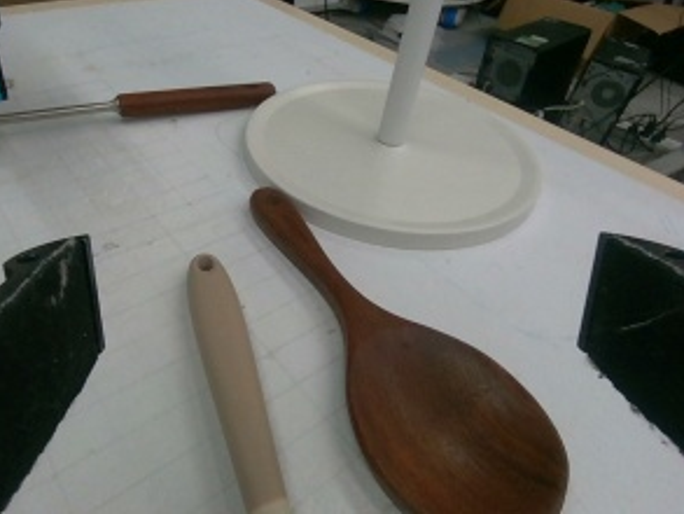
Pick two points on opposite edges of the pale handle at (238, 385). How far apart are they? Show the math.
Physical span ~ 2.0 cm
Edges: (210, 393), (260, 380)
Span in pixels = sqrt((260 - 210)**2 + (393 - 380)**2) = 52 px
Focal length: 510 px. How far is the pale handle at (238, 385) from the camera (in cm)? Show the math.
Distance from the camera = focal length * physical span / span in pixels = 510 * 2.0 / 52 = 19.6 cm
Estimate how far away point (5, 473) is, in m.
0.07
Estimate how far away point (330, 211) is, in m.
0.29
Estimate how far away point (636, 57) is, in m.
1.49
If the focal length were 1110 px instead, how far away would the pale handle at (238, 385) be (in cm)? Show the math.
Distance from the camera = focal length * physical span / span in pixels = 1110 * 2.0 / 52 = 42.7 cm
